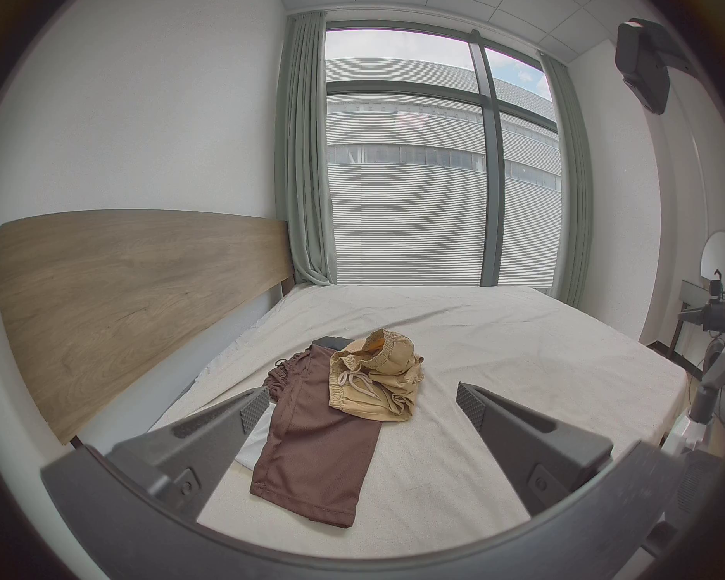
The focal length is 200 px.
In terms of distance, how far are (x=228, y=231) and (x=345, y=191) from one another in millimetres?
949

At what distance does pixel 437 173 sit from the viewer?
1.384 m

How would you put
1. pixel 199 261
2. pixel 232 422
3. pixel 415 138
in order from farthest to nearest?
pixel 415 138 > pixel 199 261 > pixel 232 422

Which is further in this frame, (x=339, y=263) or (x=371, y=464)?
(x=339, y=263)

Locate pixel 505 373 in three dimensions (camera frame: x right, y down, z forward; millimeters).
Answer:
(440, 256, 511)

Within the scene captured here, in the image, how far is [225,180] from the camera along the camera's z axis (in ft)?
2.283

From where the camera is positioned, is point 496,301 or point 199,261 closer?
point 199,261

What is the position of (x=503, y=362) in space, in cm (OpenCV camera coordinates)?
(46.1, 23.8, 55.6)

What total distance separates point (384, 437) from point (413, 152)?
1711 mm

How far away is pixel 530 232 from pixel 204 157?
2.248 metres

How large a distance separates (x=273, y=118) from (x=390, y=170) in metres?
0.942

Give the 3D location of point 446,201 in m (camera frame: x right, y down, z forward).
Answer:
(0.663, -0.702, 1.444)

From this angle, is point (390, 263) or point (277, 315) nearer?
point (277, 315)

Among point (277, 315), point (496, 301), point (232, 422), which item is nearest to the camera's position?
point (232, 422)

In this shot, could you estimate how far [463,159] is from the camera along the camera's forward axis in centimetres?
135.6

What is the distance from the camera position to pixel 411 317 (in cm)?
91.4

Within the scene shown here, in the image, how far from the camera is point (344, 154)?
1.325 metres

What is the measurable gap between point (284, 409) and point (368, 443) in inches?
7.02

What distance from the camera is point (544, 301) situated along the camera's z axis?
111.0 centimetres

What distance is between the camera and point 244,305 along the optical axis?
0.807m

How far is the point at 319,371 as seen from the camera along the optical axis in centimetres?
48.3

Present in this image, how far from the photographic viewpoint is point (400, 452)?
318mm

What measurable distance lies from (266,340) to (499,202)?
5.979 ft
